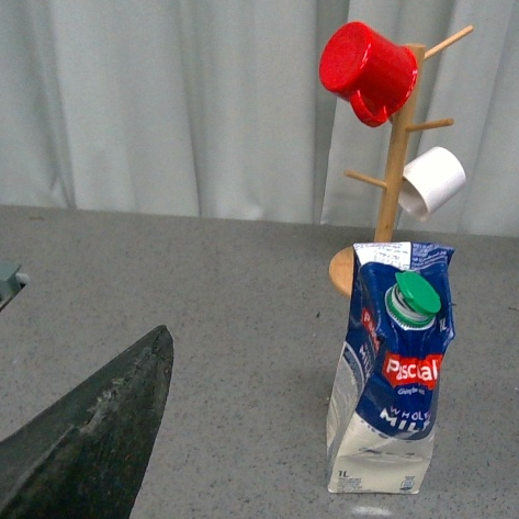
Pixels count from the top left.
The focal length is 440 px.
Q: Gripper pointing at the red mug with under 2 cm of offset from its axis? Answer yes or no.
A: no
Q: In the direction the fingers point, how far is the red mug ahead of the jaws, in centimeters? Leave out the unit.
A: 34.7
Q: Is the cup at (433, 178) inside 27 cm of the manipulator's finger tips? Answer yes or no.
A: no
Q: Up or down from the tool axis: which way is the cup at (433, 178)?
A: down
